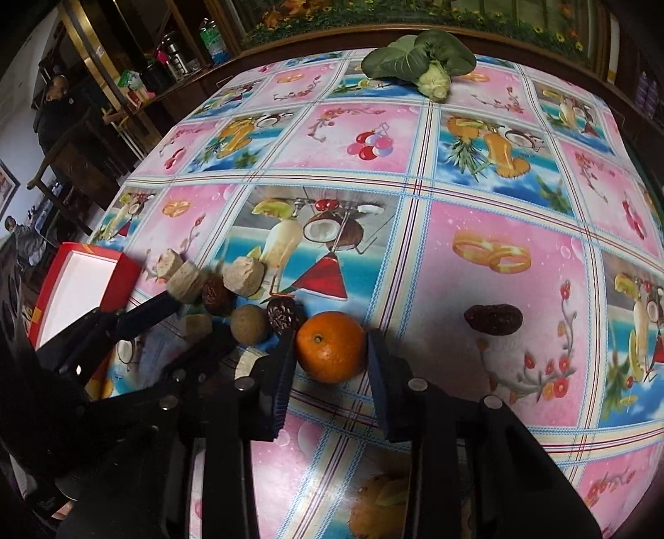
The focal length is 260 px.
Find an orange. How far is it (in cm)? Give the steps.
Position in the image: (330, 343)
Edges: (296, 347), (365, 347)
Apparent size = 365 - 296 = 69 px
True size ≈ 2.9 cm
Distance = focal length × true size / apparent size = 260 × 2.9 / 69 = 10.9 cm
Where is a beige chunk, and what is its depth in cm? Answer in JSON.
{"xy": [243, 277], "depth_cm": 14.7}
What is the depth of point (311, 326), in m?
0.11
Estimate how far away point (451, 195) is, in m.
0.15
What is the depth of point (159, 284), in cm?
18.4
